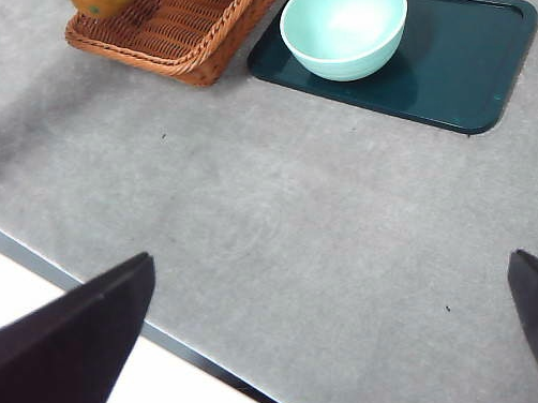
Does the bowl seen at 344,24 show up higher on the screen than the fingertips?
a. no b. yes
b. yes
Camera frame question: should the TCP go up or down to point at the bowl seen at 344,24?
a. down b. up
b. up
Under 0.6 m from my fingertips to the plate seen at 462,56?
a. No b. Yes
b. Yes
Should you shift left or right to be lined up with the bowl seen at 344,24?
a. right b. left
a. right
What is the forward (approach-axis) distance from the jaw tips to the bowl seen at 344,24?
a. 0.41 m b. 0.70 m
a. 0.41 m
